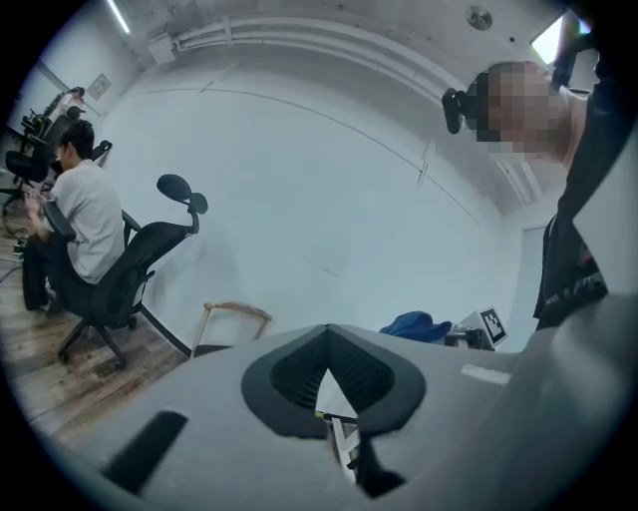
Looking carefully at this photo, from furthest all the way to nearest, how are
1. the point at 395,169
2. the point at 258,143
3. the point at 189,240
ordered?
the point at 395,169 > the point at 258,143 > the point at 189,240

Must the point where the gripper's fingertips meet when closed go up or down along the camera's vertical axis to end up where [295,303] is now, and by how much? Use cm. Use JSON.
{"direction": "down", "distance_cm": 25.0}

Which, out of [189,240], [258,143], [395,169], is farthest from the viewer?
[395,169]

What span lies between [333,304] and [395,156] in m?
1.264

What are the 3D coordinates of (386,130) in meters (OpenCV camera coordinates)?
(0.586, -1.121, 1.067)

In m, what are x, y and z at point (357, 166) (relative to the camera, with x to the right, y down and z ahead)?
(0.267, -0.653, 1.003)

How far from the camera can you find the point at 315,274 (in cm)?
91.9

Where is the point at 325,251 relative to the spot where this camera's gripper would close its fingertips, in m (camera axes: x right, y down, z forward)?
(0.019, -0.076, 0.825)

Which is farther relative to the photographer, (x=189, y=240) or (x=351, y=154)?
(x=351, y=154)

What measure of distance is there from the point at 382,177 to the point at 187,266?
5.037 feet

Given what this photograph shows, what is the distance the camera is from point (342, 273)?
937 mm

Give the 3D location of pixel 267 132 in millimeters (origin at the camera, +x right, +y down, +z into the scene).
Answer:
(-418, -959, 953)

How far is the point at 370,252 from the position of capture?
96.6cm

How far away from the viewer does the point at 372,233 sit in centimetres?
97.6

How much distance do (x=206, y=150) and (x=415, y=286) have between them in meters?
1.935

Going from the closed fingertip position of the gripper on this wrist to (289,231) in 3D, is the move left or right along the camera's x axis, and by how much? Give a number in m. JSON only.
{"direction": "left", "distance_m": 0.205}

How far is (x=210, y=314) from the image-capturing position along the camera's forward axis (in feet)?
2.716

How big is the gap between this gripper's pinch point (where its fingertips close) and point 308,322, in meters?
0.873

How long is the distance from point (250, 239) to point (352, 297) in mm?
744

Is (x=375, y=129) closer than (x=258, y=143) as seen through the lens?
No

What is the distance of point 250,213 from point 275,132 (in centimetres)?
69.6

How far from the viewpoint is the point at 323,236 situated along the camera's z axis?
3.086 feet

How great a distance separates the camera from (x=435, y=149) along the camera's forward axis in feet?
3.686

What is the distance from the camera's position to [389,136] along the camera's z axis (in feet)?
3.489

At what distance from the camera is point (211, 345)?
63.2 cm

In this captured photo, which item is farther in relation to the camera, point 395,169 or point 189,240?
point 395,169

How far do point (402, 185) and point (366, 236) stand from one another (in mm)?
539
